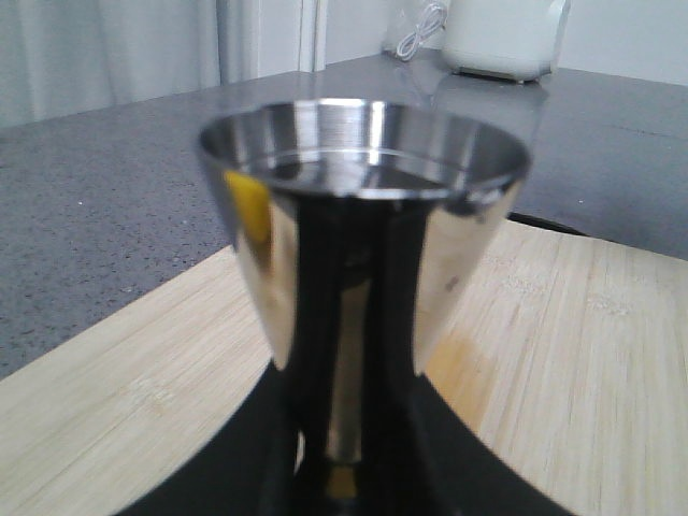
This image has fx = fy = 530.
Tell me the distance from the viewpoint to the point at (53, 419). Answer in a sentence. Along the camera's viewing axis, the point at (53, 419) is 171 millimeters out.
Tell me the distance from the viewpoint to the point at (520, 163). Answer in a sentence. Along the camera's viewing axis, the point at (520, 163) is 98 millimeters out.
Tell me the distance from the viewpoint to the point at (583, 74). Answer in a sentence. Along the camera's viewing axis, the point at (583, 74) is 1144 millimeters out.
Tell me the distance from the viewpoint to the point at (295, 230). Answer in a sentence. Along the camera's viewing axis, the point at (295, 230) is 63 millimeters out.
